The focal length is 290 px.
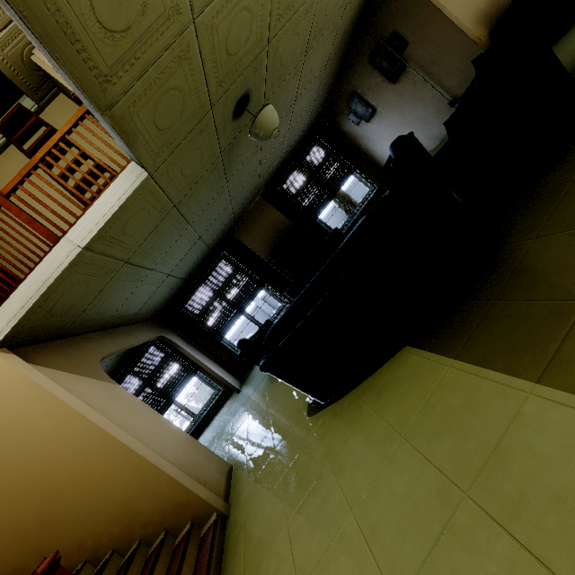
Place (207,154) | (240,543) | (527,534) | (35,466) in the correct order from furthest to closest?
(207,154)
(35,466)
(240,543)
(527,534)

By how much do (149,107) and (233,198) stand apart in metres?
3.77

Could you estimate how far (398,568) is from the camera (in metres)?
1.21

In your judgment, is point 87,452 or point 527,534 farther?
point 87,452

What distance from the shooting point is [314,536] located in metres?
1.74

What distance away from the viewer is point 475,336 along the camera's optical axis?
171 centimetres

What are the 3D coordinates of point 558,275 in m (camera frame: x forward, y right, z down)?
(1.50, 1.41, -0.06)

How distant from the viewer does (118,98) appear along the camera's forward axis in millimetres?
2047

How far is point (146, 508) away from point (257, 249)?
6.06 metres

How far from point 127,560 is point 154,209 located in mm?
3576

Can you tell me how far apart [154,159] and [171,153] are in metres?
0.24

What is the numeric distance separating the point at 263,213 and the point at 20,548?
719cm

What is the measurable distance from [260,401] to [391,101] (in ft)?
22.7

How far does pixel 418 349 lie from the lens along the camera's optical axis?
82.7 inches

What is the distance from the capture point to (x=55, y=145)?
311 centimetres

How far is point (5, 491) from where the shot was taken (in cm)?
266

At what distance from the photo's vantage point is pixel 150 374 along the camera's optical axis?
24.5ft

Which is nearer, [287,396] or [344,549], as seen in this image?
[344,549]

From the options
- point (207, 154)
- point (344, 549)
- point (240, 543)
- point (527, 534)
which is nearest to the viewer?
point (527, 534)

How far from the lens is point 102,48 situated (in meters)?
1.72

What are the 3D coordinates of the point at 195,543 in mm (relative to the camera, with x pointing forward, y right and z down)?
(2682, -859, 2384)

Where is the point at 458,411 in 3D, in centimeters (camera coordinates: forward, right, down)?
(147, 87, 63)

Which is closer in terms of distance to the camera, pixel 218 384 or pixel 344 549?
pixel 344 549
